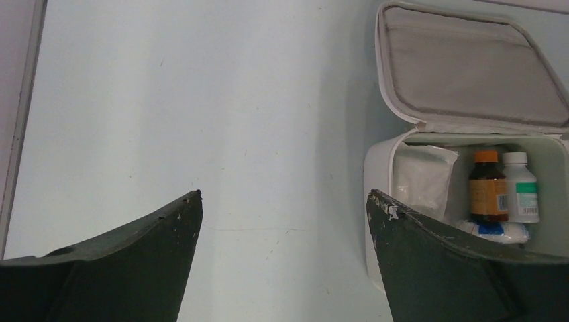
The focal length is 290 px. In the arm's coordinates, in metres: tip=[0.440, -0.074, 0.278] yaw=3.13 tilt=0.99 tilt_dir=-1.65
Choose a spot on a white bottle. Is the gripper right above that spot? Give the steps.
White bottle: at (520, 178)
Where the gripper would land: (267, 195)
Error right in the picture ≈ 0.353 m
Error up in the picture ≈ 0.022 m
Picture right, in the arm's axes = (cos(yaw), sin(yaw)) = (cos(3.13), sin(3.13)) = (-1.000, 0.012)
Picture up, in the arm's axes = (-sin(yaw), cos(yaw)) = (-0.012, -1.000)
Move = error right × picture right + error up × picture up = 0.353 × (-1.000, 0.012) + 0.022 × (-0.012, -1.000) = (-0.353, -0.018) m
Goal = tip + move = (0.440, -0.074) + (-0.353, -0.018) = (0.087, -0.092) m
Length of the move = √((-0.353)² + (-0.018)²) = 0.353 m
Lined up (within 0.02 m)? 0.353 ≥ 0.02, so no
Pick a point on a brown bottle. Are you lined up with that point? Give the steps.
Brown bottle: at (488, 186)
Where the gripper would land: (267, 195)
Error right in the picture ≈ 0.304 m
Error up in the picture ≈ 0.012 m
Picture right, in the arm's axes = (cos(yaw), sin(yaw)) = (cos(3.13), sin(3.13)) = (-1.000, 0.012)
Picture up, in the arm's axes = (-sin(yaw), cos(yaw)) = (-0.012, -1.000)
Move = error right × picture right + error up × picture up = 0.304 × (-1.000, 0.012) + 0.012 × (-0.012, -1.000) = (-0.304, -0.008) m
Goal = tip + move = (0.440, -0.074) + (-0.304, -0.008) = (0.136, -0.082) m
Length of the move = √((-0.304)² + (-0.008)²) = 0.304 m
Lined up (within 0.02 m)? 0.304 ≥ 0.02, so no
